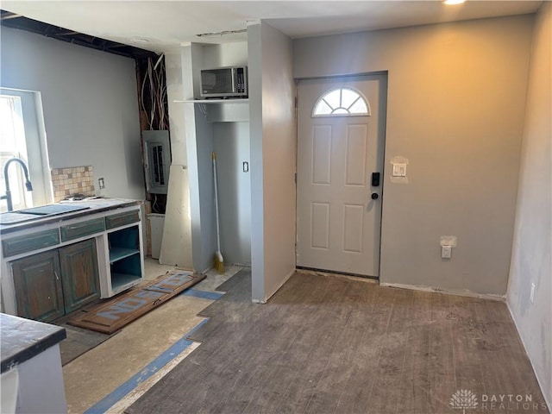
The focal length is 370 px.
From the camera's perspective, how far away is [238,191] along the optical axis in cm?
430

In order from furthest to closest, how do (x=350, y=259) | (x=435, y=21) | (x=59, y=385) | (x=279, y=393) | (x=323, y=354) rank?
(x=350, y=259), (x=435, y=21), (x=323, y=354), (x=279, y=393), (x=59, y=385)

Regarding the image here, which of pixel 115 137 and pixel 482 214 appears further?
pixel 115 137

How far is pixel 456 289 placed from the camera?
352 cm

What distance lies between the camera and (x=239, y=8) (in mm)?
2766

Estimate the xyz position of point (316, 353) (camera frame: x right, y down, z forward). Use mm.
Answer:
(293, 1045, 2627)

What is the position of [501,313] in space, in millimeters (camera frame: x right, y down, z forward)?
(1931, 912, 3146)

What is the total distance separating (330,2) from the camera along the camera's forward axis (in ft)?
8.66

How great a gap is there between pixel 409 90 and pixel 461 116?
1.71ft

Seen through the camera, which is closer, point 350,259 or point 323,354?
point 323,354

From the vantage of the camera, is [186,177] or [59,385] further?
[186,177]

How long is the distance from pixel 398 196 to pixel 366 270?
0.90 meters

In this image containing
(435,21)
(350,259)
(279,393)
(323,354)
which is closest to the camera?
(279,393)

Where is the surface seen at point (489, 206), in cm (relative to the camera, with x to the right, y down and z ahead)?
(193, 0, 332)

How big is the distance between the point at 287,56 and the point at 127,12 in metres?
1.49

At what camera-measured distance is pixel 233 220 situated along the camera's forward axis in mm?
4395

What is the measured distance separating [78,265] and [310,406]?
2.32 metres

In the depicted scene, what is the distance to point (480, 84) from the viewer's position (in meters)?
3.18

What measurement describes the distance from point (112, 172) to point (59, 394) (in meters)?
3.50

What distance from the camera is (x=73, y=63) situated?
3779 millimetres

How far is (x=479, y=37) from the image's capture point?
3.12 meters

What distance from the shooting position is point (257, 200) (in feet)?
10.9

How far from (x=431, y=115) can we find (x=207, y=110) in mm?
2347
